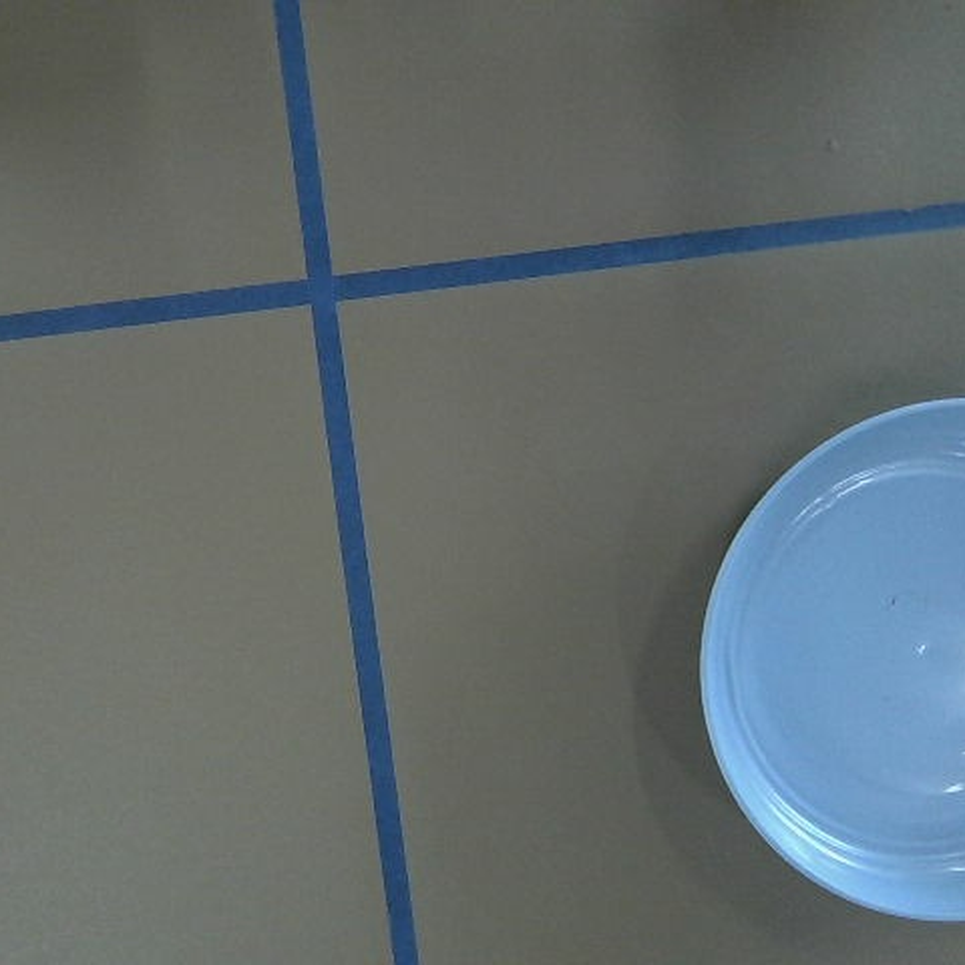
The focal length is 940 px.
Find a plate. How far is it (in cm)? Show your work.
Pixel: (871, 648)
Edges: (870, 421), (870, 905)
Size in pixels = 905 - 421 = 484 px
Actual size ~ 18.4 cm
Depth = focal length * actual size / size in pixels = 940 * 18.4 / 484 = 35.7 cm
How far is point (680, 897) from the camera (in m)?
0.382
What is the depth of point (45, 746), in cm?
37.0
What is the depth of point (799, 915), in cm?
38.5
